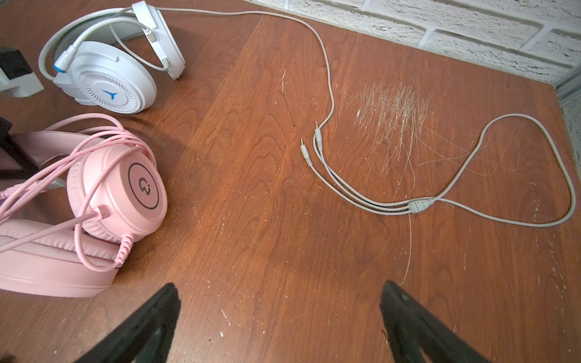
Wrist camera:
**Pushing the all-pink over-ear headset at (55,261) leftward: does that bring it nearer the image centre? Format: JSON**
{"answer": "no"}

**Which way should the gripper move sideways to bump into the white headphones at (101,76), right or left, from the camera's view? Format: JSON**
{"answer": "left"}

